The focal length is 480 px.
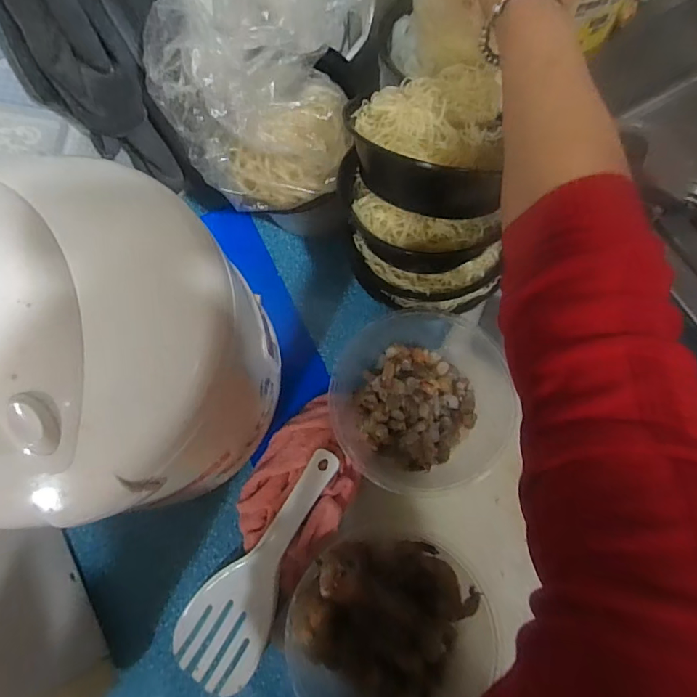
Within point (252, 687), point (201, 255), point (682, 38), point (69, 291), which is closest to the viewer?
point (69, 291)

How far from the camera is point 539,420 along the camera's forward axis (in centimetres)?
22.6

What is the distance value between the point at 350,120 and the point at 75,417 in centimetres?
30.6

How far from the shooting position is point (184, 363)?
0.982ft

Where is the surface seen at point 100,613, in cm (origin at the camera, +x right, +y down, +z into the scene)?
(-25.4, 27.1, 49.4)

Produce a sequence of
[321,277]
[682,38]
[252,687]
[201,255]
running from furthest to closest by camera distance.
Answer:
[682,38]
[321,277]
[252,687]
[201,255]

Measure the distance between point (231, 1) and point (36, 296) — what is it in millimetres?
321

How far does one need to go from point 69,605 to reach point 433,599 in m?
0.334

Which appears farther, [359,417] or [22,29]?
[359,417]

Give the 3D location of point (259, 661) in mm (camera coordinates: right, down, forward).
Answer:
(-86, 301, 466)

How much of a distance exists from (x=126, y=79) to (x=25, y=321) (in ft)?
0.733

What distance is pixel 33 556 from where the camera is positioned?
0.433 m

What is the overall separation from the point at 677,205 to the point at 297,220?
42.3 centimetres

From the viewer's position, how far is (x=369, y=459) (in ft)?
1.639

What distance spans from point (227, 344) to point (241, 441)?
0.139 metres

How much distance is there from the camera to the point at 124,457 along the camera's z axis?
11.29 inches

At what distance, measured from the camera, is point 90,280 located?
29.6cm

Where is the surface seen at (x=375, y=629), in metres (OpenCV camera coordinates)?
(0.021, 0.222, 0.382)

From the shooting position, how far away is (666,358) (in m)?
0.222

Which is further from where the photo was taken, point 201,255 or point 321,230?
point 321,230

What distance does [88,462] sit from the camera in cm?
28.1

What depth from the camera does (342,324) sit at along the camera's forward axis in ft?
1.846

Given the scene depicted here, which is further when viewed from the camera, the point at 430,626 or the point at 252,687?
the point at 252,687
